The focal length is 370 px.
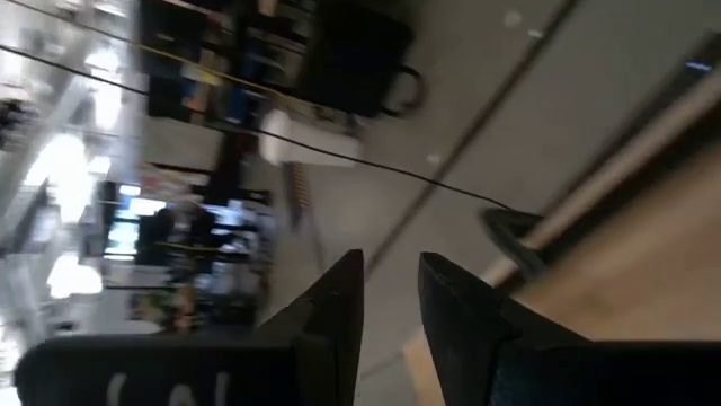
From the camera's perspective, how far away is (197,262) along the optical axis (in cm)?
435.4

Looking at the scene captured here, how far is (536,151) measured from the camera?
4.473ft

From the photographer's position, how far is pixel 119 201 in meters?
4.163

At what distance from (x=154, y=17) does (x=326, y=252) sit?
215.1cm

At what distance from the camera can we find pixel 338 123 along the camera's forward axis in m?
2.919

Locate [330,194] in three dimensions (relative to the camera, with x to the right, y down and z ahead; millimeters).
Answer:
(-272, -97, 3055)

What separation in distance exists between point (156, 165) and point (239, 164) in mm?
947

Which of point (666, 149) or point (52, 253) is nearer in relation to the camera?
point (666, 149)

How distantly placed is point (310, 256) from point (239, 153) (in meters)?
2.062

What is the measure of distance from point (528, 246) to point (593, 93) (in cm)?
109.7

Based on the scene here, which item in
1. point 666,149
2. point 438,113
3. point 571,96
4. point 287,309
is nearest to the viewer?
point 287,309

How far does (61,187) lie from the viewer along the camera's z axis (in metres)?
4.019

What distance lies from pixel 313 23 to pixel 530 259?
203.4cm

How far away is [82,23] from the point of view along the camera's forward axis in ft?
12.333

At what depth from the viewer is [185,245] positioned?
4.269m

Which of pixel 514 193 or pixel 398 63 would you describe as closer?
pixel 514 193

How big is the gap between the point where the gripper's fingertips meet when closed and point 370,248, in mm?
2294

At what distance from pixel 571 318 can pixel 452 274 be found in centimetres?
32.3

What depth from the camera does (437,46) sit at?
1.970 meters

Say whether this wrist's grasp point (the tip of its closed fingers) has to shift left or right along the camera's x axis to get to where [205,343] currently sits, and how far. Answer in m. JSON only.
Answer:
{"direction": "left", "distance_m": 0.025}

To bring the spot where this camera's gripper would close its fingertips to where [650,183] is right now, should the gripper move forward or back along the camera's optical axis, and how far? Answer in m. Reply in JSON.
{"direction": "forward", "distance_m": 0.185}

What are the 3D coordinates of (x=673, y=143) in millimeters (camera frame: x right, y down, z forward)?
(239, -48, 278)

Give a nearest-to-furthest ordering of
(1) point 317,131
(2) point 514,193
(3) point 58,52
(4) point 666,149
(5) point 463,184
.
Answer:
(4) point 666,149, (2) point 514,193, (5) point 463,184, (1) point 317,131, (3) point 58,52

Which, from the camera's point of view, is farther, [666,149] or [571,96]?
[571,96]

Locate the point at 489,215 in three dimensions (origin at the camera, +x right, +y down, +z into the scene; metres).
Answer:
(0.137, 0.011, 0.394)

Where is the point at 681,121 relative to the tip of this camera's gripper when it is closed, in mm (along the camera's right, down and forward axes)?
(230, -83, 163)

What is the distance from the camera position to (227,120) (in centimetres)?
344.1
